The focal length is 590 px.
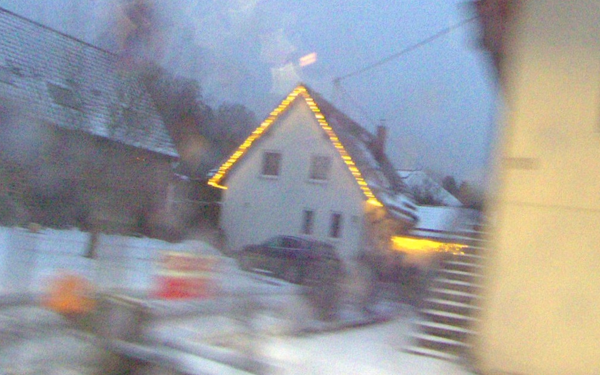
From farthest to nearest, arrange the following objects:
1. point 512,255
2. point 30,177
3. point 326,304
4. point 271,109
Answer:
point 271,109, point 30,177, point 326,304, point 512,255

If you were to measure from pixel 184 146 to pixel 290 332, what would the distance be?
28.0 feet

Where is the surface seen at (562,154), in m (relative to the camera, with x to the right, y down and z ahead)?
(3.49, -0.42, 7.73)

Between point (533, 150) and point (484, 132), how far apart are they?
69cm

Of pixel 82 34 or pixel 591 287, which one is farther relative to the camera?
pixel 591 287

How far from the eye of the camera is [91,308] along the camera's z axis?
5689 millimetres

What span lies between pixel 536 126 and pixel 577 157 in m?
0.67

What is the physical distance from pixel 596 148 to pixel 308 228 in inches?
869

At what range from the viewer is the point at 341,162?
28593mm

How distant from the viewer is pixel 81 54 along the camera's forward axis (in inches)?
153

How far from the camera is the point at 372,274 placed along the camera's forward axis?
1230 cm

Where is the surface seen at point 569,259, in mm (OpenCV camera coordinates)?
(3515, 895, 7443)

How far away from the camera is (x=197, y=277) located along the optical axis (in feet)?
21.4

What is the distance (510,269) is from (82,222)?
75.2 ft

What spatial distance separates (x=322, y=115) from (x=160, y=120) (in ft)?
83.2

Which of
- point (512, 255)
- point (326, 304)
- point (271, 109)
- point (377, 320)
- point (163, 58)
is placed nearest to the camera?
point (163, 58)

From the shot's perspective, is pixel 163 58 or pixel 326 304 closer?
pixel 163 58

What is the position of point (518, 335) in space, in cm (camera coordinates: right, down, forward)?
(292, 189, 757)

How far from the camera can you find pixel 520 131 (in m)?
7.99

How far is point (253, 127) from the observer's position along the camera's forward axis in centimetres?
3055

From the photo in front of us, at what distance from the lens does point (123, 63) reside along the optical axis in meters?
3.89

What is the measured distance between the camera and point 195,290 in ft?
21.5
